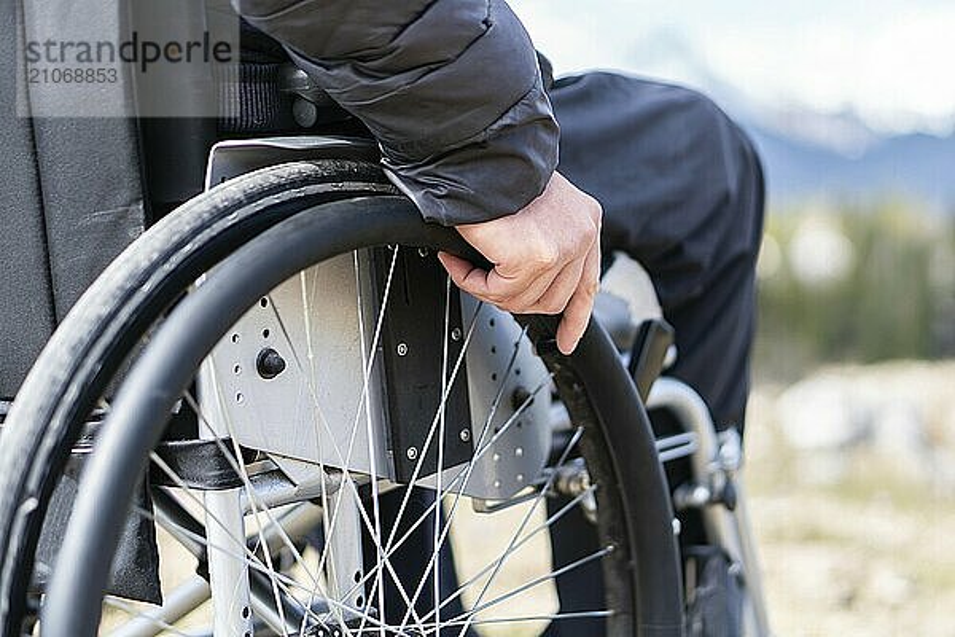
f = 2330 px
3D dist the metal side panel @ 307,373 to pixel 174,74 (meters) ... 0.28
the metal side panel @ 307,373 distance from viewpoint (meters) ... 1.97
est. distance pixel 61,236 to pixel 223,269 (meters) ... 0.27
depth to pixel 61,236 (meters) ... 1.98
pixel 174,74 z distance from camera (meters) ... 1.95
